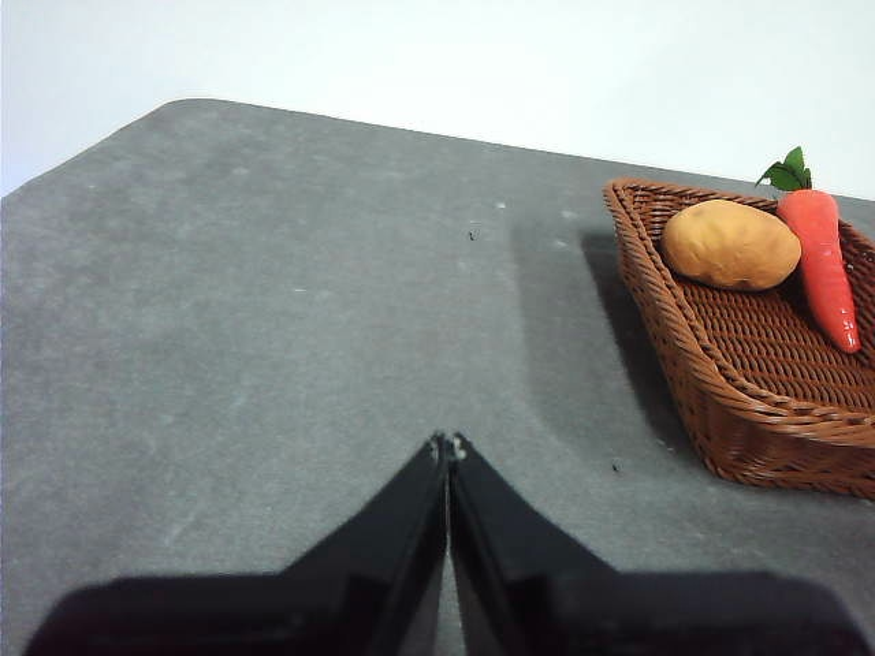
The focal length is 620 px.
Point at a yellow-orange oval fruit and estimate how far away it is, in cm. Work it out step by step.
Position in the image: (728, 245)
Edges: (666, 227), (794, 265)
Apparent size = √((794 - 666)² + (265 - 227)²) = 134 px
Real size ≈ 9.0 cm
Depth = focal length · real size / apparent size = 620 · 9.0 / 134 = 41.6 cm
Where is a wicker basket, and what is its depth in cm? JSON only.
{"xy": [775, 406], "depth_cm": 25.8}
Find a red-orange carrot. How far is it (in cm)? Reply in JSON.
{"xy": [810, 211], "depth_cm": 45.3}
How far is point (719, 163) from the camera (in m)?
0.75
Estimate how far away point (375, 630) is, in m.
0.07
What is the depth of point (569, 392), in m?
0.35
